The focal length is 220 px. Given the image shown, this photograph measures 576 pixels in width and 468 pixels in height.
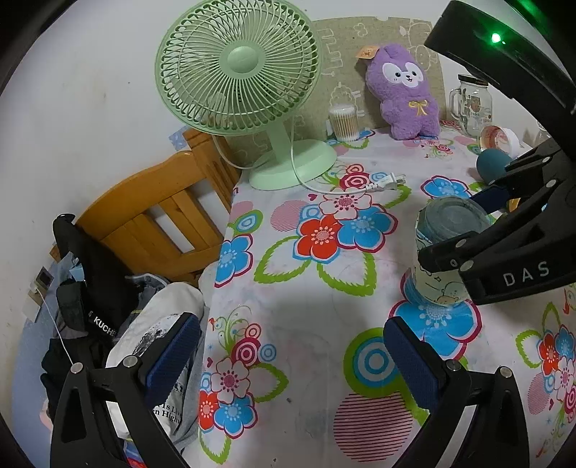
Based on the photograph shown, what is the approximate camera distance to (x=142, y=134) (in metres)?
0.390

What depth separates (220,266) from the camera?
0.275 meters

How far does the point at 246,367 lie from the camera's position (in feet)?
0.569

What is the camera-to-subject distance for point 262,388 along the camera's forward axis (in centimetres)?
15.8

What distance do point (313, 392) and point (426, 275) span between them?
0.393ft

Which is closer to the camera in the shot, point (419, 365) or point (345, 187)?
point (419, 365)

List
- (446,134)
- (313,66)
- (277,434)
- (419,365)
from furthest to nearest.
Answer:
(446,134), (313,66), (277,434), (419,365)

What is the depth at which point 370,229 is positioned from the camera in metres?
0.236

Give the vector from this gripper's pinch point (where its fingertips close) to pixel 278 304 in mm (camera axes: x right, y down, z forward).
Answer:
(-11, 17, 79)

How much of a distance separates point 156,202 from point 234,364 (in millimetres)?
487

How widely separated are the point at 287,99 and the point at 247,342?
291 mm

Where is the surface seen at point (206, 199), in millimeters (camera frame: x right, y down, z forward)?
(-216, -134, 536)

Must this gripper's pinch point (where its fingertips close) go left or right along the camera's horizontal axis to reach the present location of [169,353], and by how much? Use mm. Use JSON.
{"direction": "left", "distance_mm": 49}

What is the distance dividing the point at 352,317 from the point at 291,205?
0.189 metres

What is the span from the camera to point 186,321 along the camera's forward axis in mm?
96

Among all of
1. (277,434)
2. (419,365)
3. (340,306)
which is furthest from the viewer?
(340,306)

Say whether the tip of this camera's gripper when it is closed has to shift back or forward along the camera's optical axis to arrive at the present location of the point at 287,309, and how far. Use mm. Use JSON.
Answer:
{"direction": "forward", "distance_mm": 73}

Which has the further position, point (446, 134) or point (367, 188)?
point (446, 134)

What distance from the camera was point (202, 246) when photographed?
62.0 cm

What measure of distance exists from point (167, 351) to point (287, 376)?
115 millimetres

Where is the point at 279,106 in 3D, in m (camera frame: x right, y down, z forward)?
(-0.014, -0.191, 0.246)

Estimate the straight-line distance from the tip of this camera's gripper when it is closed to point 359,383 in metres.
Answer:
0.082

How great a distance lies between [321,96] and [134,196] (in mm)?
517

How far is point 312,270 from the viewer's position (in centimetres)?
22.6

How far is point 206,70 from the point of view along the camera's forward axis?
181mm

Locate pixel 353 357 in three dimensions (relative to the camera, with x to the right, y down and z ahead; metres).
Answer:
(0.049, 0.083, 0.154)
